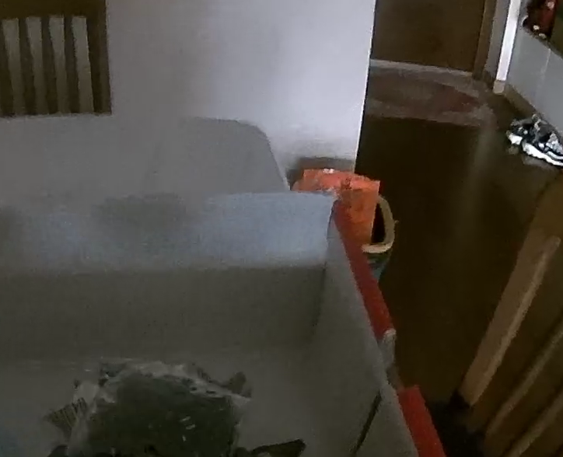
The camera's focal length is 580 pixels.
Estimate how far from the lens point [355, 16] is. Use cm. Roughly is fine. 121 cm
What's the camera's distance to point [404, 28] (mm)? 2801 mm
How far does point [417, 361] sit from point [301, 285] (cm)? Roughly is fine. 117 cm
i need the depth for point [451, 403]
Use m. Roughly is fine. 0.76 m
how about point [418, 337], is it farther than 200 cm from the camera no
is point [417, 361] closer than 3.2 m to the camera yes
